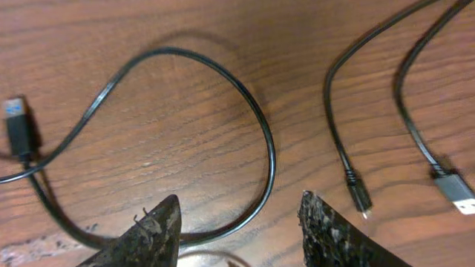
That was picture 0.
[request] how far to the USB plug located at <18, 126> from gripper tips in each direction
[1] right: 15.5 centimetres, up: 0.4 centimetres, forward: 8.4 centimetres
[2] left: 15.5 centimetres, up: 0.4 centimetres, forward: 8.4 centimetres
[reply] 2
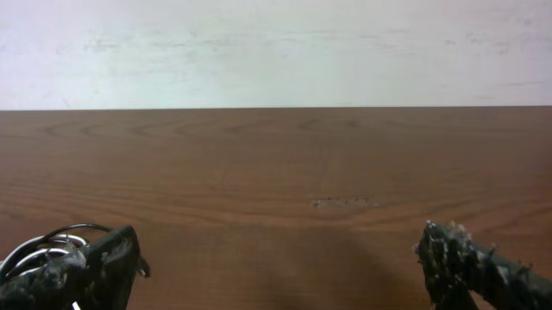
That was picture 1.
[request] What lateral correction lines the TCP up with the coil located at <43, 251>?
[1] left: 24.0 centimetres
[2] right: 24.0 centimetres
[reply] 1
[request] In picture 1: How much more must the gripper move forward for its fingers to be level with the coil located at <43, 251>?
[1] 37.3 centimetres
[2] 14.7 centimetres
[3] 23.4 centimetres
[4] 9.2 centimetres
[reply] 2
